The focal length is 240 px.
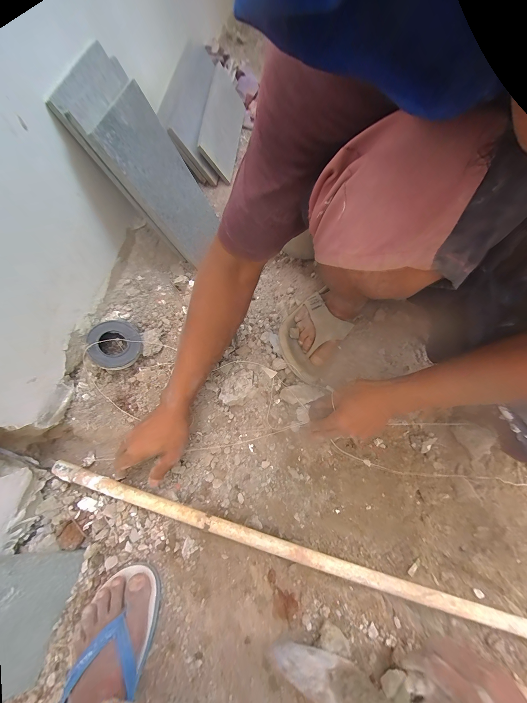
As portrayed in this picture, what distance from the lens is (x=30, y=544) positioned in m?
0.393

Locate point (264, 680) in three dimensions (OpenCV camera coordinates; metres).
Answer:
(0.002, 0.478, 0.355)

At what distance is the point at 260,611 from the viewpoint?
1.259 ft

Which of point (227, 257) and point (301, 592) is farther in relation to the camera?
point (301, 592)

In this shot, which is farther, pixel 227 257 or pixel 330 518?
pixel 330 518

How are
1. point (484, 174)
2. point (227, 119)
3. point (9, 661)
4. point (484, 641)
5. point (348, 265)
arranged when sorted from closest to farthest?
1. point (484, 174)
2. point (348, 265)
3. point (9, 661)
4. point (484, 641)
5. point (227, 119)

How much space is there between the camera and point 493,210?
142mm

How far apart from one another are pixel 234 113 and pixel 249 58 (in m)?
0.330

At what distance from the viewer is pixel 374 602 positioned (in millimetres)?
389

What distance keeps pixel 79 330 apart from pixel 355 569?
0.614m

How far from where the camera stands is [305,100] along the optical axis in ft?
0.581

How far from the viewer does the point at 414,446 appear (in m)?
0.460

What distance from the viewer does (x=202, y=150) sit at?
24.01 inches

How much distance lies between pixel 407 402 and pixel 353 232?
0.276 metres

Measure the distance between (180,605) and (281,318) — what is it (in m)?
0.527

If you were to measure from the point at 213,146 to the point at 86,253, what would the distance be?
443 mm

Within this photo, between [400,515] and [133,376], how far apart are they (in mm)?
543

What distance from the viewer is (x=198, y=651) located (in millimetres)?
364

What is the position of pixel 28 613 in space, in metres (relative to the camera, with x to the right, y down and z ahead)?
(-0.331, 0.369, 0.344)

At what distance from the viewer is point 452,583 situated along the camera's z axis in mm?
417

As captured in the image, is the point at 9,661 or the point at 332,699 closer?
the point at 332,699

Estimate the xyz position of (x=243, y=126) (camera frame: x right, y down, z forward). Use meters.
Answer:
(-0.061, -0.680, 0.738)

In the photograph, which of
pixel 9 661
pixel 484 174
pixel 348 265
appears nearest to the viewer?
pixel 484 174
